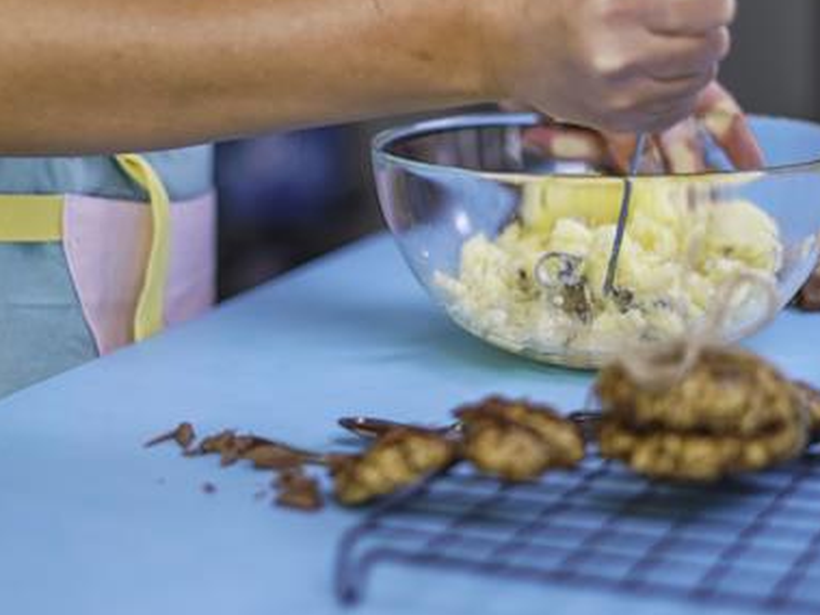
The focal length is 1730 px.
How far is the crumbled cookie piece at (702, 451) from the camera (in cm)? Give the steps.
Opposite edges: (597, 445), (806, 449)
Actual span ≈ 8.9 cm
Apparent span = sqrt((806 - 597)^2 + (449 - 445)^2) = 209 px
Depth = focal length * actual span / apparent span = 1730 * 8.9 / 209 = 73.7 cm
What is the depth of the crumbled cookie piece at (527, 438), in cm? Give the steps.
Opposite edges: (458, 441), (584, 442)
Actual span ≈ 5.6 cm
Apparent span = sqrt((584 - 458)^2 + (442 - 441)^2) = 126 px
Depth = focal length * actual span / apparent span = 1730 * 5.6 / 126 = 76.9 cm
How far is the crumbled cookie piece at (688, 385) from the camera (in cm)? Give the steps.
Opposite edges: (596, 384), (801, 394)
Actual span ≈ 8.9 cm
Apparent span = sqrt((801 - 596)^2 + (394 - 384)^2) = 205 px
Depth = focal length * actual span / apparent span = 1730 * 8.9 / 205 = 75.1 cm
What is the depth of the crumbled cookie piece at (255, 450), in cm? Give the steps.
Opposite edges: (197, 441), (321, 463)
Actual span ≈ 6.2 cm
Apparent span = sqrt((321 - 197)^2 + (463 - 441)^2) = 126 px
Depth = focal length * actual span / apparent span = 1730 * 6.2 / 126 = 85.1 cm
